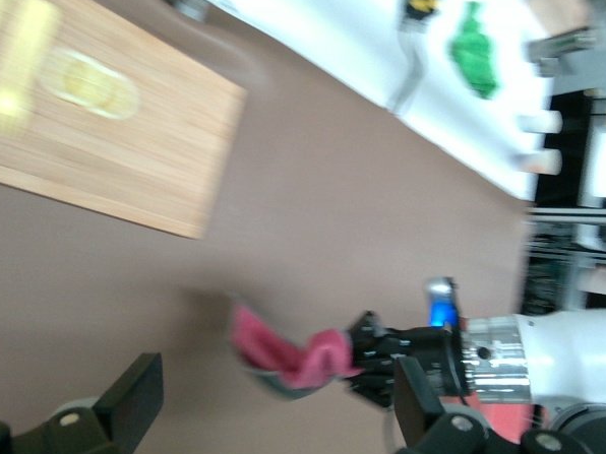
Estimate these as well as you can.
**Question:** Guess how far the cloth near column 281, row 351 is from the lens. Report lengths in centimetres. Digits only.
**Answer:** 42.0

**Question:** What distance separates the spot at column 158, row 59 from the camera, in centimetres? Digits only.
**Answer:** 51.8

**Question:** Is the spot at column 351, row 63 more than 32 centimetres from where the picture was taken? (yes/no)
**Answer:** yes

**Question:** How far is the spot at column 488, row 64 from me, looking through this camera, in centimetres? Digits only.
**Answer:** 101.2

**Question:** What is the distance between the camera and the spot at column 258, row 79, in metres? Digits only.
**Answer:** 0.621

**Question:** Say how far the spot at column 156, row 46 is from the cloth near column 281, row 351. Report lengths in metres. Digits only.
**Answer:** 0.419

